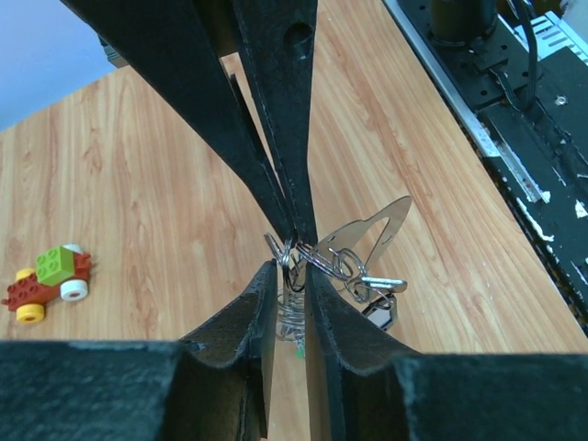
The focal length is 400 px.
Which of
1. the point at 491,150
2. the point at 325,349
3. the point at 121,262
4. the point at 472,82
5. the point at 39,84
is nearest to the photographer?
the point at 325,349

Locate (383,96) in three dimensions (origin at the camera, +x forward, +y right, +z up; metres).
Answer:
(0.427, 0.096, 0.134)

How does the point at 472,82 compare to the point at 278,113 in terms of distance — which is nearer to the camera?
the point at 278,113

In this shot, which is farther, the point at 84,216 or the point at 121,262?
the point at 84,216

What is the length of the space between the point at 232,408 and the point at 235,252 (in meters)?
0.366

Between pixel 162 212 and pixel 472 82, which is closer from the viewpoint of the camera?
pixel 472 82

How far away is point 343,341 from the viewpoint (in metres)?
0.080

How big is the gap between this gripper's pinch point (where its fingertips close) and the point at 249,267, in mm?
256

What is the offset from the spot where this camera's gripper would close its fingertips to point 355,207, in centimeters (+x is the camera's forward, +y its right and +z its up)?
(23.9, 6.1, 3.2)

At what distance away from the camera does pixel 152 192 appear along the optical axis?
0.486m

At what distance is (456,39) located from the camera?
0.404m

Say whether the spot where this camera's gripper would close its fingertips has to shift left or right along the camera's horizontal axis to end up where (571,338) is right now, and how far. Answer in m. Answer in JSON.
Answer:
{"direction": "right", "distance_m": 0.205}

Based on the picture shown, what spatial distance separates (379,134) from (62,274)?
37.1 cm

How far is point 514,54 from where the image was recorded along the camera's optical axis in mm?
384

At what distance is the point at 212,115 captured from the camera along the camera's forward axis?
106mm

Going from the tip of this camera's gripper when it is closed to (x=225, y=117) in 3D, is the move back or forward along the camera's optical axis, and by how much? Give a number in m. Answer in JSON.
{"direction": "back", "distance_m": 0.041}

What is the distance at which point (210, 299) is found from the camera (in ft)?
1.315

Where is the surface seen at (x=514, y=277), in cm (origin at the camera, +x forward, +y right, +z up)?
(31.7, 17.7, -4.5)

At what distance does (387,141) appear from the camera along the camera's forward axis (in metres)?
0.404

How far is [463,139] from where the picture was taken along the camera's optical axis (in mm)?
378

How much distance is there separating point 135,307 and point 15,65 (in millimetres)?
489

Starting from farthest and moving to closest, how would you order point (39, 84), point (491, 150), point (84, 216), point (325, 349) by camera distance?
point (39, 84) > point (84, 216) > point (491, 150) > point (325, 349)

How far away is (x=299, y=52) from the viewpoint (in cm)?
10.0

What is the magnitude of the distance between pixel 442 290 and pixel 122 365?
33.2 cm

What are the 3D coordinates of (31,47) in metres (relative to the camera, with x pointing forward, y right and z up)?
(0.622, -0.413, 0.273)

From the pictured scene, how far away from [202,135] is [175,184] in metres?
0.385

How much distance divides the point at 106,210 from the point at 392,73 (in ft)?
1.252
